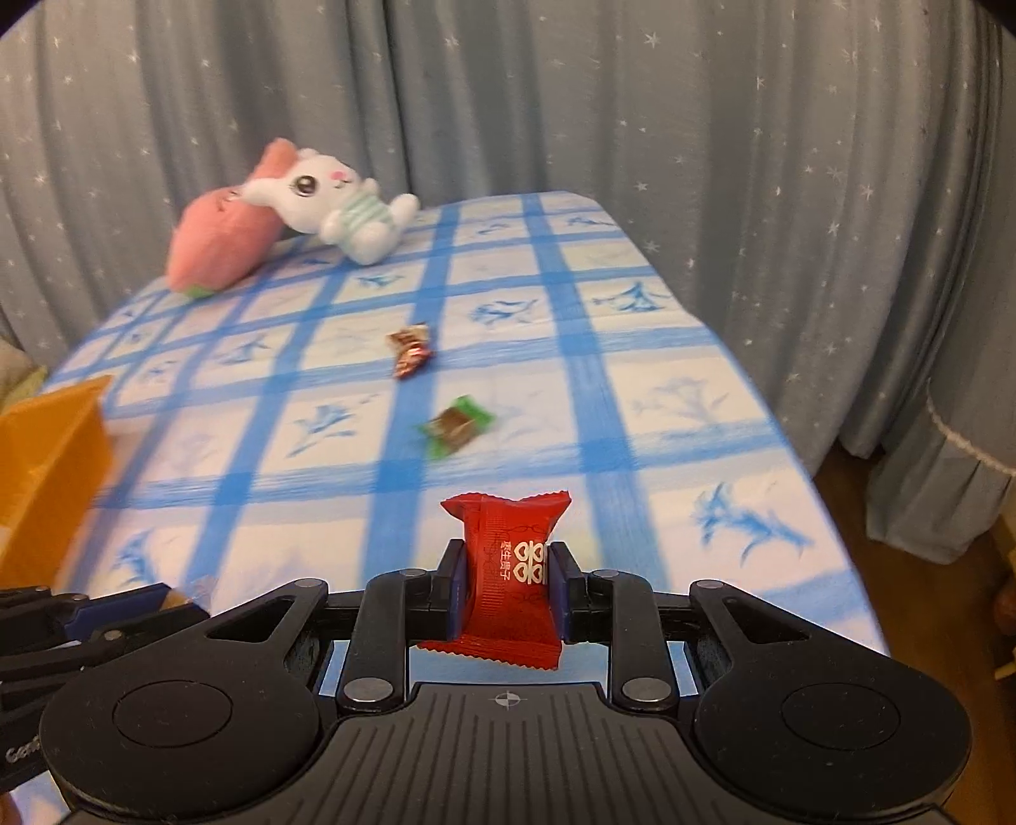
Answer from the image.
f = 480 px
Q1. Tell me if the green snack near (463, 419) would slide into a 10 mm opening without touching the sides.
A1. no

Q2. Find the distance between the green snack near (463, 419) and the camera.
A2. 276 mm

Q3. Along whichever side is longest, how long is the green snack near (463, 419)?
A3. 40 mm

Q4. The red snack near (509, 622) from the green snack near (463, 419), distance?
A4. 162 mm

